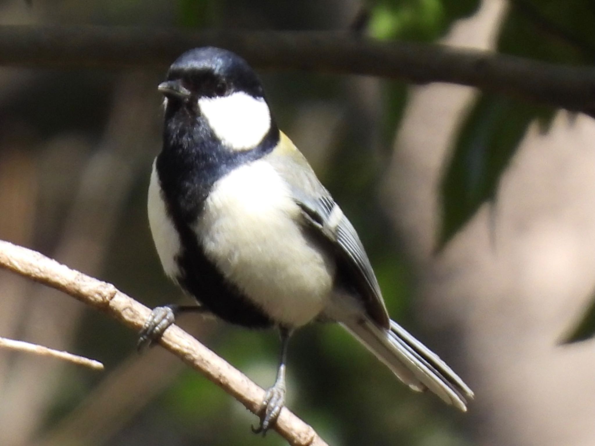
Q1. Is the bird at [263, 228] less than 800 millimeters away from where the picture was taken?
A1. Yep.

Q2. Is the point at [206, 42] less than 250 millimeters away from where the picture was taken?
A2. Nope.

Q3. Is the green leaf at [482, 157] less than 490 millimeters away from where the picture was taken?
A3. Yep.

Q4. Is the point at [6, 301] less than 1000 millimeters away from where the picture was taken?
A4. Yep.

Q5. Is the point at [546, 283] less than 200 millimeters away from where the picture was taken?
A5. Nope.

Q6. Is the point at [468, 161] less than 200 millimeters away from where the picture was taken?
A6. Nope.

